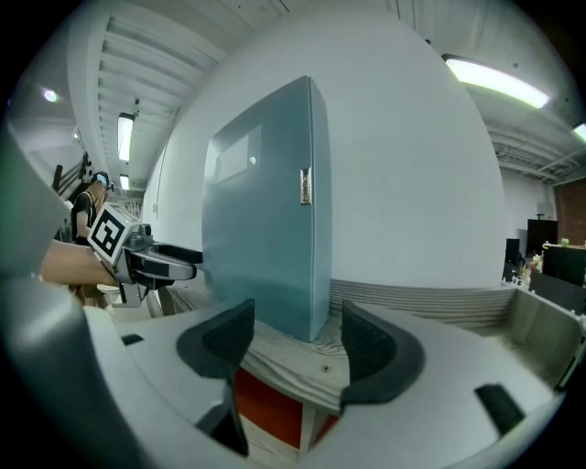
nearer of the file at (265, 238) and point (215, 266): The file at (265, 238).
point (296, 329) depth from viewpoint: 13.6 centimeters.
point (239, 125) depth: 17.1 centimeters.
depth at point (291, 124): 13.5 centimeters.
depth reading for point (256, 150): 13.8 centimeters.
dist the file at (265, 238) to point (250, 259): 4.5 centimeters.
